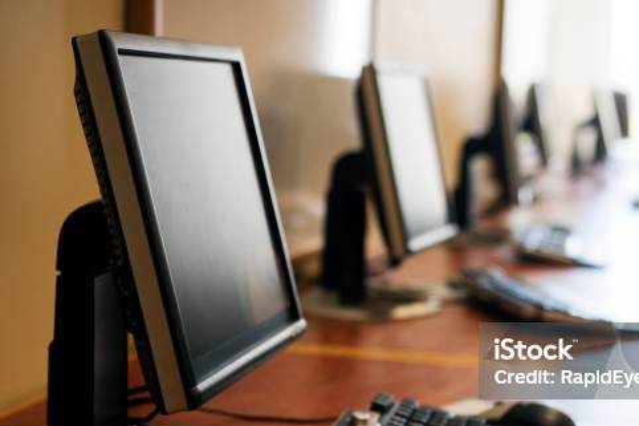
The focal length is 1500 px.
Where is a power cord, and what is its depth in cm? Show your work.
Position in the image: (236, 414)
Edges: (127, 393), (334, 420)
Size in pixels = √((334 − 127)² + (420 − 393)²) = 209 px
Actual size ≈ 23.5 cm
Depth = focal length × actual size ÷ size in pixels = 1500 × 23.5 ÷ 209 = 168.7 cm
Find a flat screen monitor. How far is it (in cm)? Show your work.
Position in the image: (187, 209)
Edges: (147, 39), (227, 384)
Size in pixels = √((227 − 147)² + (384 − 39)²) = 354 px
Actual size ≈ 35.9 cm
Depth = focal length × actual size ÷ size in pixels = 1500 × 35.9 ÷ 354 = 152.1 cm
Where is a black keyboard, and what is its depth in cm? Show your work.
Position in the image: (522, 299)
Edges: (463, 276), (611, 328)
Size in pixels = √((611 − 463)² + (328 − 276)²) = 157 px
Actual size ≈ 25.0 cm
Depth = focal length × actual size ÷ size in pixels = 1500 × 25.0 ÷ 157 = 238.9 cm
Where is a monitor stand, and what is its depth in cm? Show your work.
Position in the image: (351, 259)
Edges: (333, 166), (374, 319)
Size in pixels = √((374 − 333)² + (319 − 166)²) = 158 px
Actual size ≈ 25.1 cm
Depth = focal length × actual size ÷ size in pixels = 1500 × 25.1 ÷ 158 = 238.3 cm
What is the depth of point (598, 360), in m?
2.061
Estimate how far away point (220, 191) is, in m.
1.622
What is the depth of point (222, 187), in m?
1.628
